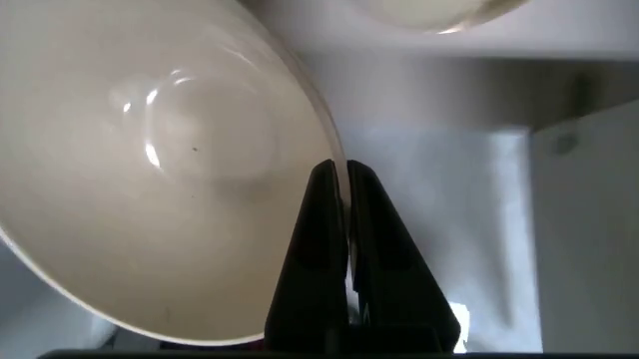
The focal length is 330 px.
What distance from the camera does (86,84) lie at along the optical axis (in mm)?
167

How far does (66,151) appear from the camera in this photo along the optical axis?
17.2 cm

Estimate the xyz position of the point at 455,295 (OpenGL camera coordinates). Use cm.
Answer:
(26.6, -22.5, -62.5)

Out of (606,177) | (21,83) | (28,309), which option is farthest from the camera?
(28,309)

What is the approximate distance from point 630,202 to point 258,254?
1.226ft

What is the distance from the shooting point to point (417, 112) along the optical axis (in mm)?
484

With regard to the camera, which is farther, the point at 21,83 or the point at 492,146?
the point at 492,146

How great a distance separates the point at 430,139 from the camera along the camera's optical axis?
0.65 meters

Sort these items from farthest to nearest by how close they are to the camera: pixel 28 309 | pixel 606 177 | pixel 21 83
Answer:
pixel 28 309 → pixel 606 177 → pixel 21 83

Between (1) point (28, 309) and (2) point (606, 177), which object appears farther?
(1) point (28, 309)

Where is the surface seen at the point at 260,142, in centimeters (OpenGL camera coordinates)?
(-3.2, 2.0, -17.9)

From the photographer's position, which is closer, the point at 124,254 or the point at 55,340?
the point at 124,254

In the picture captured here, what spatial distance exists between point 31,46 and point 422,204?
609 mm

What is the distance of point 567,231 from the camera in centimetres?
42.4

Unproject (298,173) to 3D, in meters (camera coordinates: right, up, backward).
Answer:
(-0.010, 0.003, -0.171)

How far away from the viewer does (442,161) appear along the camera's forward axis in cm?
64.1

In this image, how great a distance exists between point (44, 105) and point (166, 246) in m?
0.09

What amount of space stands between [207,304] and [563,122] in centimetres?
46.8

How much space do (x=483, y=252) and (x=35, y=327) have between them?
855 millimetres

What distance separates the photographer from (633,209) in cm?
32.0

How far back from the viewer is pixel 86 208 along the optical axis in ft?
0.58

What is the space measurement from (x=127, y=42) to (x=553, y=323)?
24.07 inches

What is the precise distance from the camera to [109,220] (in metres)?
0.18
